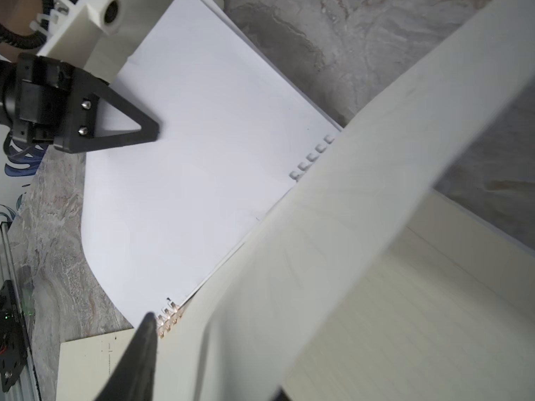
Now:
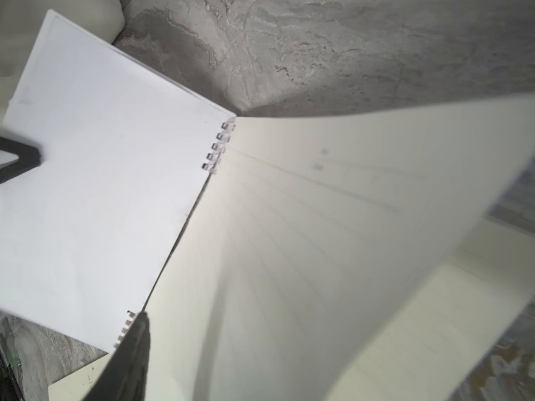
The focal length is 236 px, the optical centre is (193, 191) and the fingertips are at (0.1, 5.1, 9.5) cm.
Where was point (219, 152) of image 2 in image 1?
[312, 163]
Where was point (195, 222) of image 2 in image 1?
[262, 229]
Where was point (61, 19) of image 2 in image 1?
out of view
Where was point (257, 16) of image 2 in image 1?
[384, 27]
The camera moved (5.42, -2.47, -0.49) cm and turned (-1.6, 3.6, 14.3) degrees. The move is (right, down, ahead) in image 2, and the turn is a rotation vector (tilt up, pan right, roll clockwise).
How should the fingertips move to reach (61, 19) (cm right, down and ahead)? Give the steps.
Same point in image 1: out of view, so can't triangulate
Estimated depth ≈ 19.8 cm
Right of the camera ≈ -11.1 cm
Down from the camera ≈ -13.5 cm
From the fingertips = (right, down, depth) - fingertips = (-11.1, -13.5, 19.8) - (0.1, 5.1, 9.5) = (-11.2, -18.6, 10.3) cm
Between the fingers? no
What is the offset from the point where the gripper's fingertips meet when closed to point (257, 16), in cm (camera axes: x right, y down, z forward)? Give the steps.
Same point in image 1: (384, 27)
Lens distortion: small
With the camera's turn undone = (384, 27) rotated by (1.6, -3.6, -14.3) degrees = (319, -16)
Parallax in x = 319 - 257 = 62 px
Pixels from centre = 319 - 193 = 126 px
Depth = (focal length * move right - pixels from centre * move ahead) / parallax = (236 * 5.42 - 126 * (-0.49)) / 62 = (1279.12 - (-61.74)) / 62 = 1340.86 / 62 = 21.6 cm
Right of the camera ≈ 5.9 cm
Down from the camera ≈ -15.0 cm
From the fingertips = (right, down, depth) - fingertips = (5.9, -15.0, 21.6) - (0.1, 5.1, 9.5) = (5.8, -20.1, 12.1) cm
Between the fingers? no
